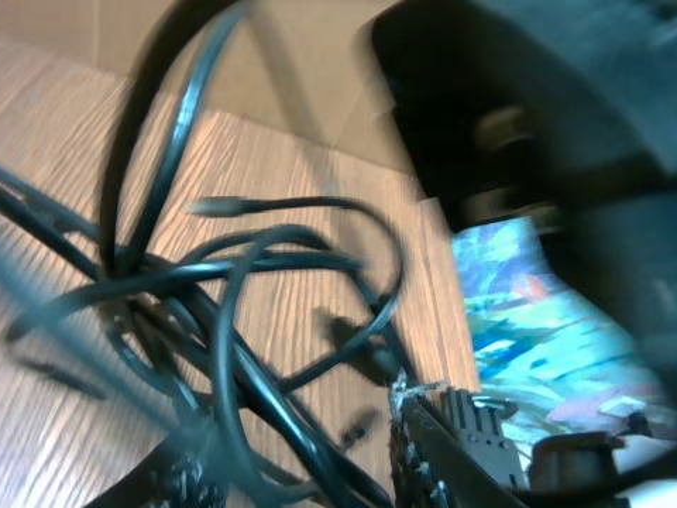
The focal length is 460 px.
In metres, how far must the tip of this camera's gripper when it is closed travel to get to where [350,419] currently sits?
0.382

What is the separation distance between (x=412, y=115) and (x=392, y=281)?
506mm

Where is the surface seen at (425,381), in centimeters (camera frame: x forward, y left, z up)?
(52.3, -9.7, -14.4)

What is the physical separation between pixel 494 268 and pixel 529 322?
0.740 feet

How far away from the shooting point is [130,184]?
0.541 metres

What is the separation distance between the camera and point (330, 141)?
74.9 cm

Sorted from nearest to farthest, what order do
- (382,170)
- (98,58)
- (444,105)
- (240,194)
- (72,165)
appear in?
(444,105)
(72,165)
(240,194)
(98,58)
(382,170)

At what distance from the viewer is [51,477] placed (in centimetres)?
32.7

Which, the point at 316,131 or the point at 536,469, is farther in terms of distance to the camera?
the point at 316,131

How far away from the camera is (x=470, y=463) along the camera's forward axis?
0.219ft

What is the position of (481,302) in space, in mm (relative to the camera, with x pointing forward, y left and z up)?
(1040, -319, -109)

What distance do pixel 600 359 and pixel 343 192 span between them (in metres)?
0.924

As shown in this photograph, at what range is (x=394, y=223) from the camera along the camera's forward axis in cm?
69.0

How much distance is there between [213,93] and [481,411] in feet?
1.863

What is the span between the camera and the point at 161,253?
495mm

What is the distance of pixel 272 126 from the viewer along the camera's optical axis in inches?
28.60

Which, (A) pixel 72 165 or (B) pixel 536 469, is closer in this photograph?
(B) pixel 536 469

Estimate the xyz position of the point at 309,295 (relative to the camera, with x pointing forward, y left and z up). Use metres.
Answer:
(0.537, 0.034, -0.048)

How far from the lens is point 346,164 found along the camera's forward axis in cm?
74.4

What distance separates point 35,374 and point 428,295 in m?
0.448

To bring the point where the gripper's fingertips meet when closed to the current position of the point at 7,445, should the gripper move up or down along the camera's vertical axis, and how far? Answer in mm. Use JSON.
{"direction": "down", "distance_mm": 109}

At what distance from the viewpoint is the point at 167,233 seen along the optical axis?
51.5 cm

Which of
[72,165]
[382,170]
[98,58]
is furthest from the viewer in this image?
[382,170]

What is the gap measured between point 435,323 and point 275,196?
0.887 ft

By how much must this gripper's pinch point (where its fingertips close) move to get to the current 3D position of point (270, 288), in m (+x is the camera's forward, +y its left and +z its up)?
(0.427, 0.073, -0.005)

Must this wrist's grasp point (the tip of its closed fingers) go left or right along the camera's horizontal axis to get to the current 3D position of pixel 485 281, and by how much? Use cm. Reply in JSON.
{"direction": "right", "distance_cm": 31.7}

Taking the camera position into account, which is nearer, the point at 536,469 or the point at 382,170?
the point at 536,469
